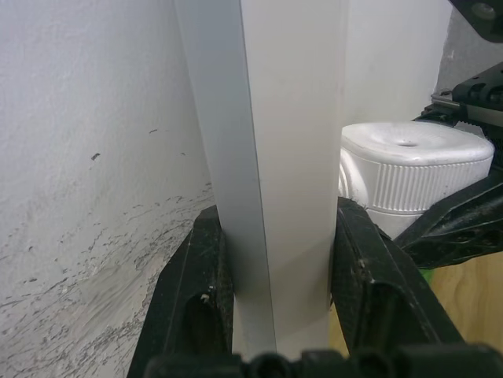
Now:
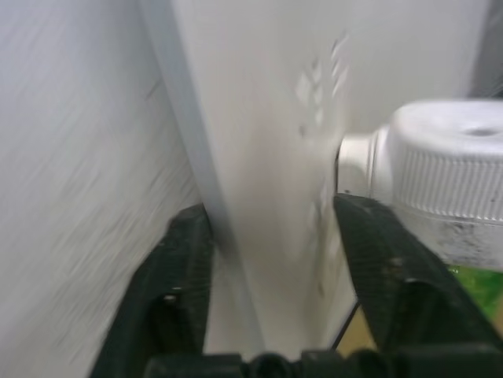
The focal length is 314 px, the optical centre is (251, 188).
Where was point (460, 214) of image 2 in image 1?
moved
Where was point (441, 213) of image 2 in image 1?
moved
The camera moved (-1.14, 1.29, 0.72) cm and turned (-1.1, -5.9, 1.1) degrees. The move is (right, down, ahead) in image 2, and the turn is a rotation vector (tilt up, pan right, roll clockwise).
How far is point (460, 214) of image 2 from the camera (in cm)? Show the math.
In image 1: it moved, so can't triangulate
Estimated depth ≈ 8.3 cm
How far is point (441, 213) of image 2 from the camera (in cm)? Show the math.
In image 1: it moved, so can't triangulate
Estimated depth ≈ 8.7 cm
